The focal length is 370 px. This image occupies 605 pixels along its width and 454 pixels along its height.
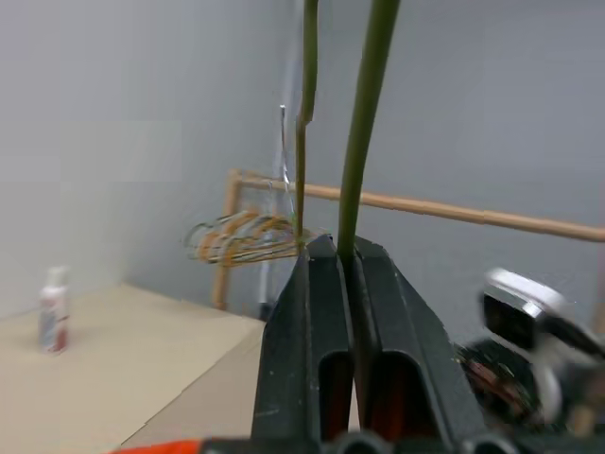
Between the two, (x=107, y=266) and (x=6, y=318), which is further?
(x=107, y=266)

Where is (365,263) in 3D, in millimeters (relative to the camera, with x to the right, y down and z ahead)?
(13, 7, 75)

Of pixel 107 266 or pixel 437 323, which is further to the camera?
pixel 107 266

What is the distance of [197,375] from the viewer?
1.862ft

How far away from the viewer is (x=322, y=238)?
8.6 cm

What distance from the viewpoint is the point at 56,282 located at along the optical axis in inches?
22.20

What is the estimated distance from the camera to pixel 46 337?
22.40 inches

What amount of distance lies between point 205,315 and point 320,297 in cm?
78.9

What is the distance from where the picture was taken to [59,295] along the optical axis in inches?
21.99

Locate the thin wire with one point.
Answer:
(364, 124)

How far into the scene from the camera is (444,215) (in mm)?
760

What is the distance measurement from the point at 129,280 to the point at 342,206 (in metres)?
0.911

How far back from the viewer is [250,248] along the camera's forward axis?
30.81 inches

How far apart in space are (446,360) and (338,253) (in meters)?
0.030

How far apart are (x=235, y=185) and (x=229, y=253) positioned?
0.661ft

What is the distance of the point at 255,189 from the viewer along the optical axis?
0.881 metres

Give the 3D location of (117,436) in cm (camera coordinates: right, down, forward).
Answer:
(-21.1, 24.1, 41.9)
